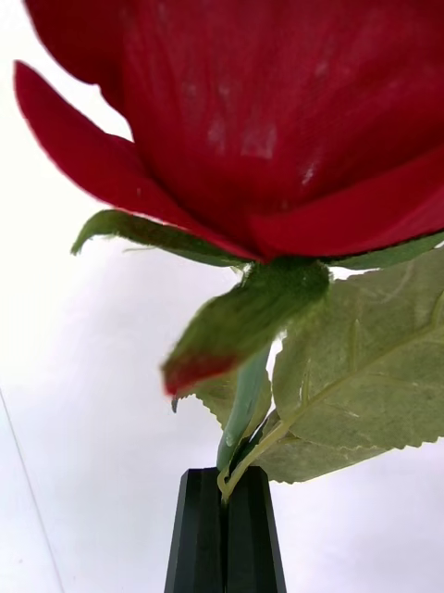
measured distance pixel (91, 275) to pixel (377, 524) (meters) = 0.203
distant one of pixel (377, 524), pixel (210, 501) = pixel (377, 524)
camera-to-pixel (104, 377) distance (meters) = 0.216
pixel (113, 340) camera range (meters) = 0.210
depth at pixel (18, 486) (meters) = 0.249
pixel (135, 316) depth estimate (meters) = 0.204
point-to-point distance pixel (113, 340)–pixel (104, 377) (meters) = 0.025
